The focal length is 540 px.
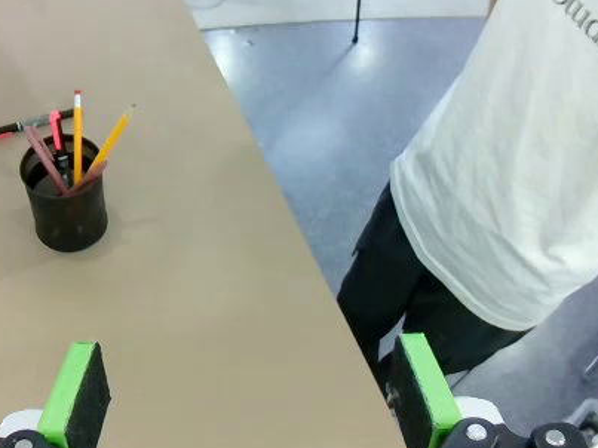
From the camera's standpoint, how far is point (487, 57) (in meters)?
0.608

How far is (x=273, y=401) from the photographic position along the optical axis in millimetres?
501

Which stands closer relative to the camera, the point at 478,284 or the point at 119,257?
the point at 119,257

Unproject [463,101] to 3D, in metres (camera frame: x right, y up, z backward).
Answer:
(0.214, 0.154, -0.659)

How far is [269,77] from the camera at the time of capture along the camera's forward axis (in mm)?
2207

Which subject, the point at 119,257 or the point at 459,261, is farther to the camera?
the point at 459,261

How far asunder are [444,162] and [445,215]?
0.073 m

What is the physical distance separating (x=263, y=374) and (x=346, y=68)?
80.71 inches

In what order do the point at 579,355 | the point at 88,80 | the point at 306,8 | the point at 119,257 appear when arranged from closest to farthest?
the point at 119,257 < the point at 88,80 < the point at 579,355 < the point at 306,8

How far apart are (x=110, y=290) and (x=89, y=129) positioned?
231 mm

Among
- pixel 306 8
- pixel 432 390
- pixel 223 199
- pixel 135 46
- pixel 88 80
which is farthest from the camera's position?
pixel 306 8

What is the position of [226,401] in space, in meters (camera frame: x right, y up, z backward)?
(-0.066, -0.169, -0.491)

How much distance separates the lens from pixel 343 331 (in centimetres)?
56.0

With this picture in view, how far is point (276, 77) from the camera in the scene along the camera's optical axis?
2217mm

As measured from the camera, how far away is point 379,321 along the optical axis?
3.440 ft

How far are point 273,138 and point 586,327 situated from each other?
4.637 ft

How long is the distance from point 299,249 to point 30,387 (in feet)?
1.064

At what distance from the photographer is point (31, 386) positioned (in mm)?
447

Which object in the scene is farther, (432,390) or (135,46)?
(135,46)

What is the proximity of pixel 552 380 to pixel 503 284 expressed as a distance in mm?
1254

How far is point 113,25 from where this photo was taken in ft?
2.521

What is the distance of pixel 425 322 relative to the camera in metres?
0.866

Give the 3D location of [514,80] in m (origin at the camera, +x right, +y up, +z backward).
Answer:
(0.250, 0.160, -0.570)
